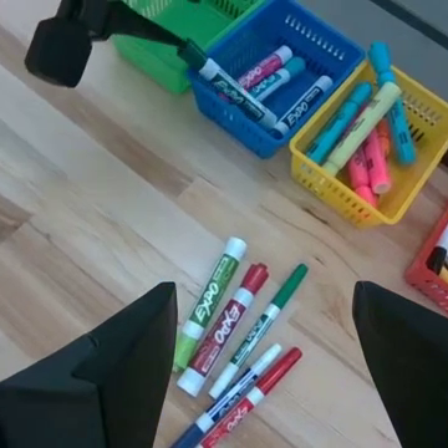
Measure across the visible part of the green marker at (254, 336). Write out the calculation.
True size ~ 13.4 cm
Opposite edges: (213, 396), (304, 265)
Apparent size = sqrt((304 - 213)**2 + (396 - 265)**2) = 160 px
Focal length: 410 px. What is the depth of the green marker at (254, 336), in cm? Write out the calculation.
Depth = focal length * true size / apparent size = 410 * 13.4 / 160 = 34.3 cm
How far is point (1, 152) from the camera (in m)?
0.375
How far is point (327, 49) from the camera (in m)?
0.421
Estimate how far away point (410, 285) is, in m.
0.379
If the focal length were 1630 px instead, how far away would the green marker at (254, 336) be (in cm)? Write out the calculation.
Depth = focal length * true size / apparent size = 1630 * 13.4 / 160 = 136.5 cm
